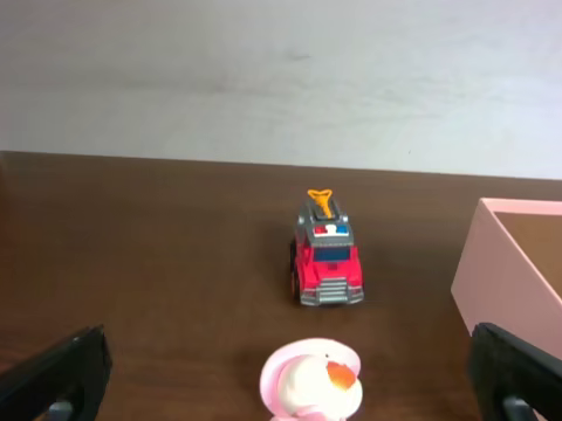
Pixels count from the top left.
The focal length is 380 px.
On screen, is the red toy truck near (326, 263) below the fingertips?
no

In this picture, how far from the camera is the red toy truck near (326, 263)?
336 mm

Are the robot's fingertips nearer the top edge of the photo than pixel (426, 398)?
yes

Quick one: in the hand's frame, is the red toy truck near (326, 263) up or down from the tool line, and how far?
117 mm down

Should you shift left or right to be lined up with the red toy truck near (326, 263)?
right

